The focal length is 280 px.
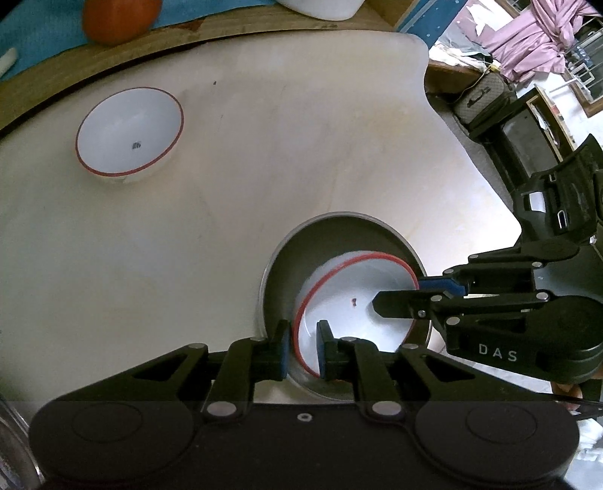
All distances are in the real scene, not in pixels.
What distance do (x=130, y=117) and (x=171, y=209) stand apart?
93 millimetres

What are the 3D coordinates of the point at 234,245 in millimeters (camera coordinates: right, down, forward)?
(-50, -13, 202)

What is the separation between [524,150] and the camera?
153.8 centimetres

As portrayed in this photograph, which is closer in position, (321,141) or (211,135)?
(211,135)

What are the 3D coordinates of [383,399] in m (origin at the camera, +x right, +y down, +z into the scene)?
(0.020, 0.035, 0.064)

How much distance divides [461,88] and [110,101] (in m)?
2.138

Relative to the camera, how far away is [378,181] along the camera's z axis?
0.262 meters

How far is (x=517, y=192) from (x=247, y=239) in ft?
4.653

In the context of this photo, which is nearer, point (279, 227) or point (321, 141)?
point (279, 227)

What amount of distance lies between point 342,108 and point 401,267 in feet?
0.653

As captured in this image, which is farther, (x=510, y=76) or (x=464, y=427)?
(x=510, y=76)

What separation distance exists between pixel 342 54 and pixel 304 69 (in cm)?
5.2

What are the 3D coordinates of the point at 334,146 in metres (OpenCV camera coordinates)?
(0.029, -0.112, 0.254)

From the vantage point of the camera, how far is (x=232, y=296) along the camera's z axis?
19.3 centimetres

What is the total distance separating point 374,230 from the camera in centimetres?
17.8

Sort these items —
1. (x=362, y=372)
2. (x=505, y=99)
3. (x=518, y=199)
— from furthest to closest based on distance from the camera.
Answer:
(x=505, y=99) → (x=518, y=199) → (x=362, y=372)

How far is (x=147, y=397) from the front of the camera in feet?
0.191

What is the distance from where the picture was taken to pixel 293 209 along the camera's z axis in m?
0.225

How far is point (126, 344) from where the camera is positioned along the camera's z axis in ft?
0.520

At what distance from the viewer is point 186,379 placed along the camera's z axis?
0.233 feet

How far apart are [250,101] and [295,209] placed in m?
0.121

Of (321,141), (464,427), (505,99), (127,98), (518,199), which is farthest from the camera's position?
(505,99)

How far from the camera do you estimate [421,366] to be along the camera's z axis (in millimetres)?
77
